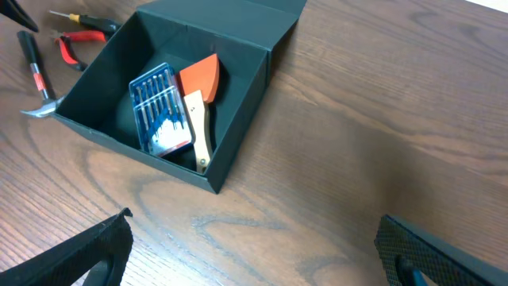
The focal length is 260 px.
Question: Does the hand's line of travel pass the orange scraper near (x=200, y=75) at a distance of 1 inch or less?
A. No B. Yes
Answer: A. No

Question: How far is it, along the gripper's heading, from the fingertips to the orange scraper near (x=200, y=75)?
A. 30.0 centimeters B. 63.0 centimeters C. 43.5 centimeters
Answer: A. 30.0 centimeters

